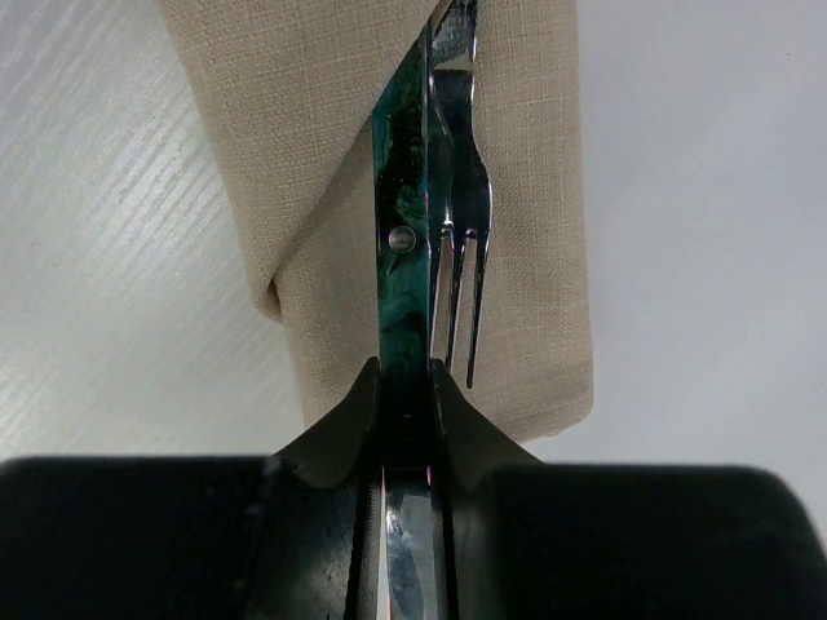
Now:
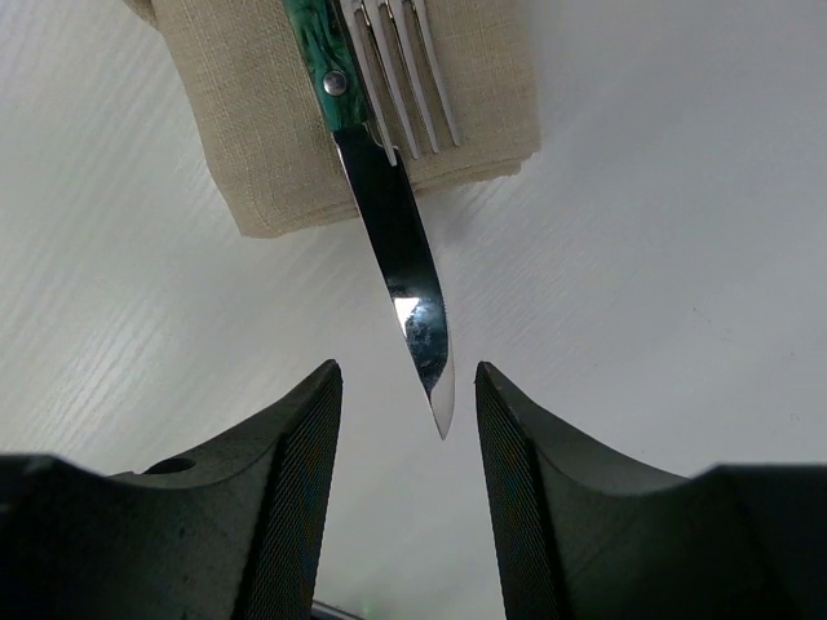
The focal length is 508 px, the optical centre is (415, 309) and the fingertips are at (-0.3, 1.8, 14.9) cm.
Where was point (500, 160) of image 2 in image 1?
[541, 425]
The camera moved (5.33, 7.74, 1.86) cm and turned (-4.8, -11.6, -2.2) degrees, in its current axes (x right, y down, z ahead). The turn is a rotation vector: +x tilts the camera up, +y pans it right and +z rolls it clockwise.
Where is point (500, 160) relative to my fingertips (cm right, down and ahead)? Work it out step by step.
Match in image 1: (541, 425)
Lens distortion: small
Corrected for the turn = (541, 425) rotated by (4.8, 11.6, 2.2) degrees = (650, 395)
Shift in y = 395 - 160 = 235 px
Pixels from centre = 395 - 309 = 86 px
Depth = (focal length * move down - pixels from centre * move ahead) / shift = (508 * 7.74 - 86 * 1.86) / 235 = (3931.92 - 159.96) / 235 = 3771.96 / 235 = 16.1 cm
Right of the camera = (x - centre x) * depth / focal length = (500 - 415) * 16.1 / 508 = 2.7 cm
Down from the camera = (y - centre y) * depth / focal length = (160 - 309) * 16.1 / 508 = -4.7 cm
Offset = (right, down, depth) - fingertips = (2.7, -4.7, 16.1) - (-0.3, 1.8, 14.9) = (3.0, -6.5, 1.2) cm
Would the fingertips close on that exact spot? no
